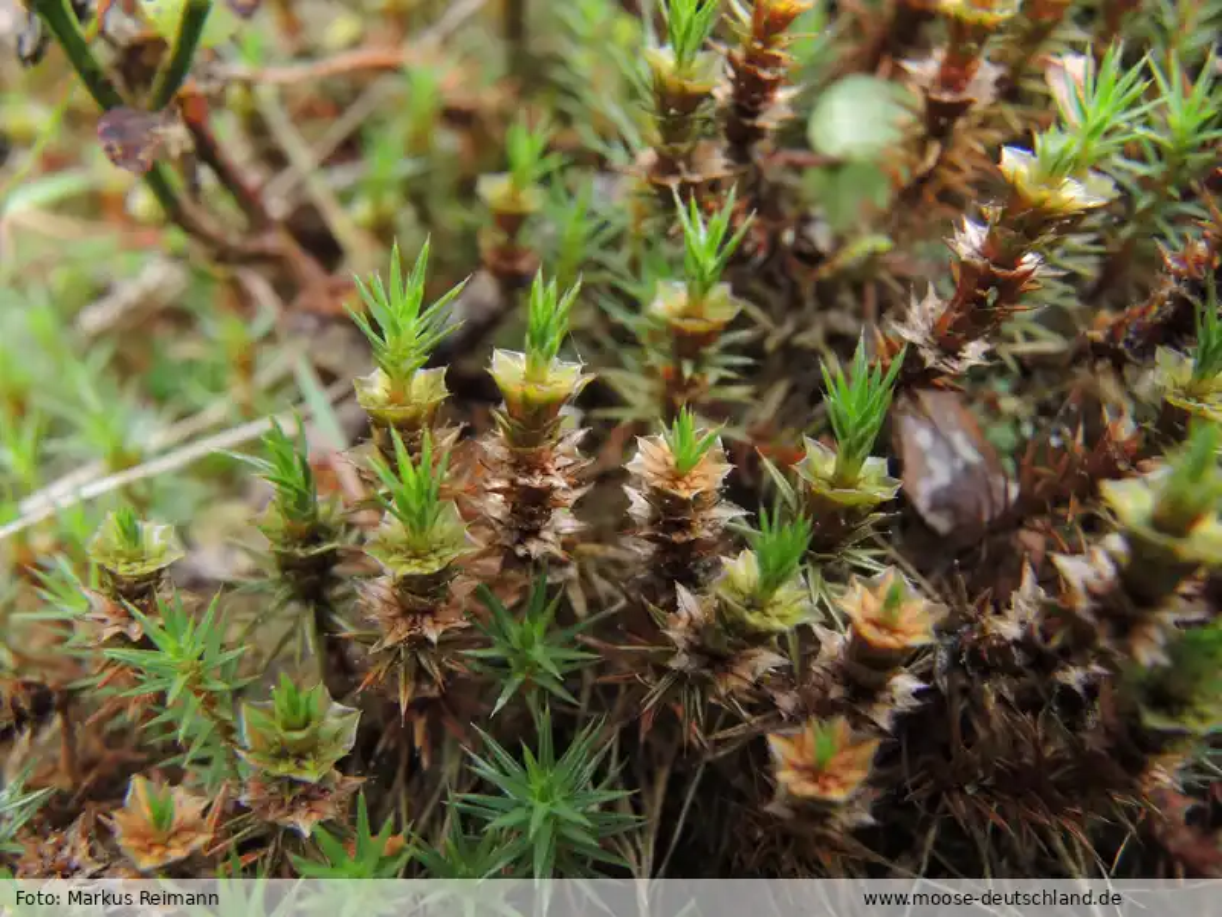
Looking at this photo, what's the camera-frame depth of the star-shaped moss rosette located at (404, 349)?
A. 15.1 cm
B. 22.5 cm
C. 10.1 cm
C
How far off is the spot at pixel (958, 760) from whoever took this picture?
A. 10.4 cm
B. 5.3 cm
A
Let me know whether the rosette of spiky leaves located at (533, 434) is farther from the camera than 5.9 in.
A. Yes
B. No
B
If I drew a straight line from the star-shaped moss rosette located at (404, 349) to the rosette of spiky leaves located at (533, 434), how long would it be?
1.2 cm.
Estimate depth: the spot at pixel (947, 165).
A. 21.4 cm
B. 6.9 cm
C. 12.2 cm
C
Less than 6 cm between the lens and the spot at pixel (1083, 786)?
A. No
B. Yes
A
